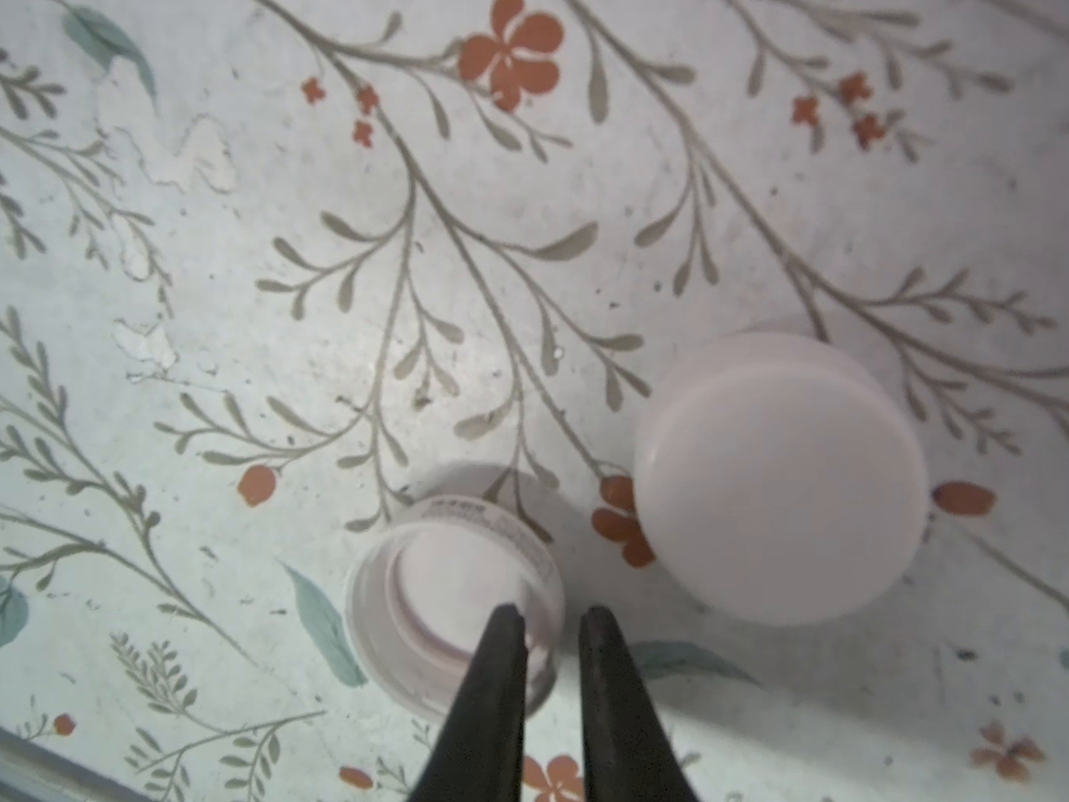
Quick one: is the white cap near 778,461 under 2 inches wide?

yes

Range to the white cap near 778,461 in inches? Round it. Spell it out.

three inches

